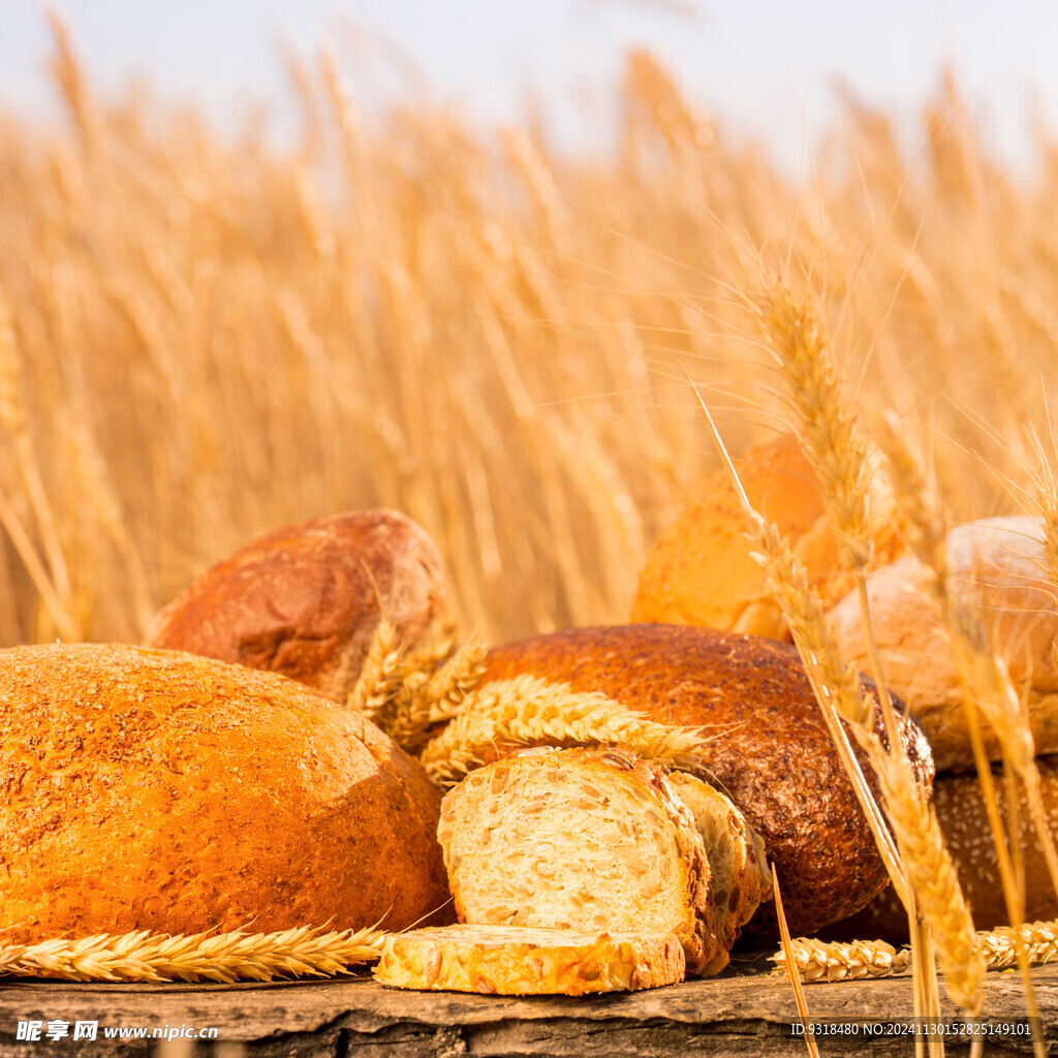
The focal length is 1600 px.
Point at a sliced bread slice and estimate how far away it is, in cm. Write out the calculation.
Position in the image: (527, 960)
Opposite edges: (379, 960), (684, 962)
Span in pixels = √((684 - 379)² + (962 - 960)²) = 305 px
Physical span ≈ 9.6 cm
Distance = focal length × physical span / span in pixels = 1600 × 9.6 / 305 = 50.4 cm
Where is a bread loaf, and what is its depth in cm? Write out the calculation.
Position in the image: (741, 745)
Opposite edges: (569, 630), (887, 878)
Span in pixels = √((887 - 569)² + (878 - 630)²) = 403 px
Physical span ≈ 15.2 cm
Distance = focal length × physical span / span in pixels = 1600 × 15.2 / 403 = 60.3 cm
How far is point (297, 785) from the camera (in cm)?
55.6
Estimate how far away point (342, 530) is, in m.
0.738
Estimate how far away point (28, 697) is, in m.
0.549
